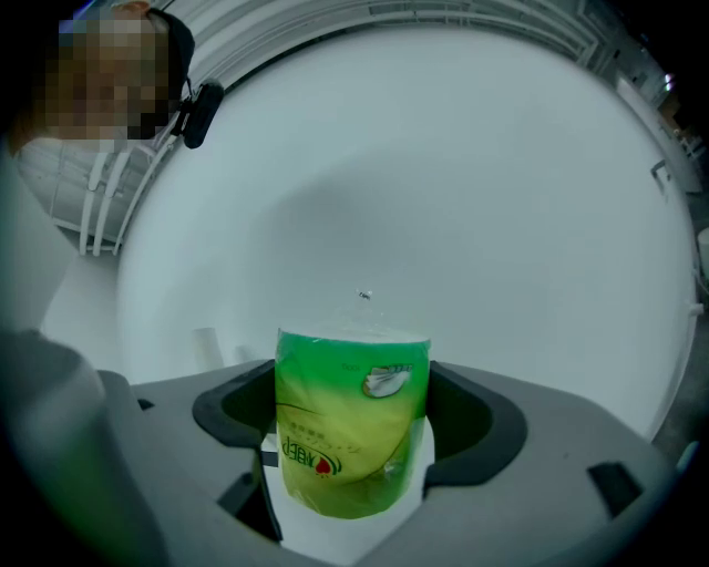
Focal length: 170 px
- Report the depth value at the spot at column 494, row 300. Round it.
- 15 centimeters, roughly.
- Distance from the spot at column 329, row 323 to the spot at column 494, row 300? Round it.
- I get 19 centimeters.
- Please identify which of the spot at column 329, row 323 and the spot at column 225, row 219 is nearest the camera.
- The nearer one is the spot at column 329, row 323.
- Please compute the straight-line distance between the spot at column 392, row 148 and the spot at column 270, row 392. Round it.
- approx 29 centimeters
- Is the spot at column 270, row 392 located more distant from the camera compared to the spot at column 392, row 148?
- no
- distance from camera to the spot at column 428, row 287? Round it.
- Looks like 17 centimeters.
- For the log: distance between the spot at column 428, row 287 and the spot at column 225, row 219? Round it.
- approx 35 centimeters
